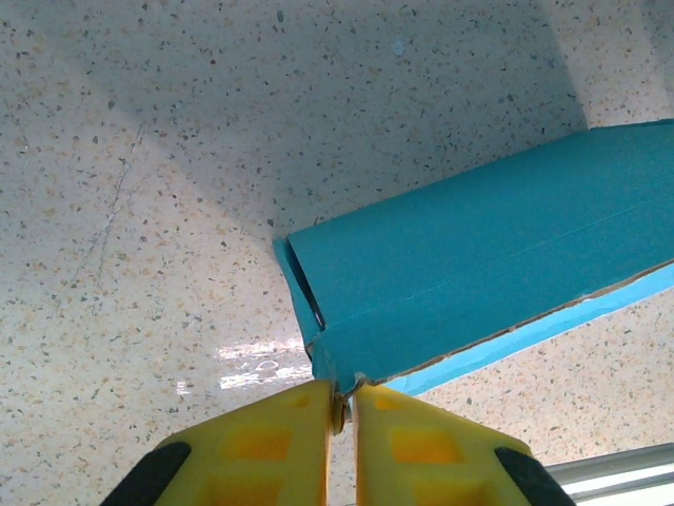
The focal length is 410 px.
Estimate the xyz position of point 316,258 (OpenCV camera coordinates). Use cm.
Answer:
(-0.8, 0.3, 16.6)

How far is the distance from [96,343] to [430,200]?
19.3cm

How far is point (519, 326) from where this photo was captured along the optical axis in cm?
10.1

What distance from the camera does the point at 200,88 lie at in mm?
206

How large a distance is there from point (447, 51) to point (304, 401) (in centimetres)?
21.3

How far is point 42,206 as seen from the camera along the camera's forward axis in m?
0.203

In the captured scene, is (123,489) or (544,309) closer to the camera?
(123,489)

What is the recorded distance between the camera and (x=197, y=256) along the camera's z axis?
222 millimetres

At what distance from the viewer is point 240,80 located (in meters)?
0.209

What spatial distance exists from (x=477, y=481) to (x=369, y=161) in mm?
191

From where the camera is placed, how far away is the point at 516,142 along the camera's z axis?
243 mm

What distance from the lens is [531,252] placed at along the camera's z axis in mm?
125

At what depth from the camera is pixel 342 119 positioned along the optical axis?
222 millimetres

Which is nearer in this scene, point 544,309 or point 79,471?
point 544,309

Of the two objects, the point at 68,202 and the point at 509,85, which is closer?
the point at 68,202

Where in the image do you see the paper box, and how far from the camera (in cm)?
[474, 274], 12.3 cm

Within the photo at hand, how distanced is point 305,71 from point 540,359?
0.775ft

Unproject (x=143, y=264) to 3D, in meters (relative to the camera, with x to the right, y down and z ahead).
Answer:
(-0.103, 0.006, 0.217)
